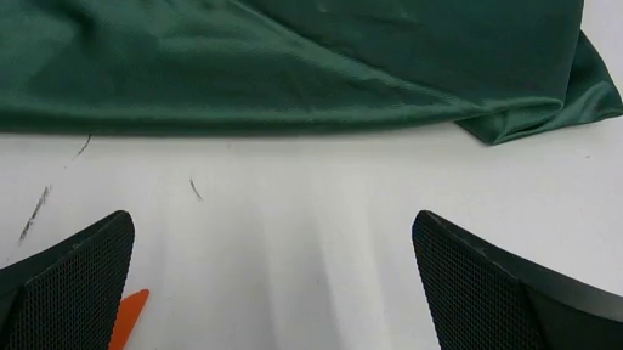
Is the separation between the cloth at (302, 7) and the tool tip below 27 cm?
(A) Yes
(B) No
A
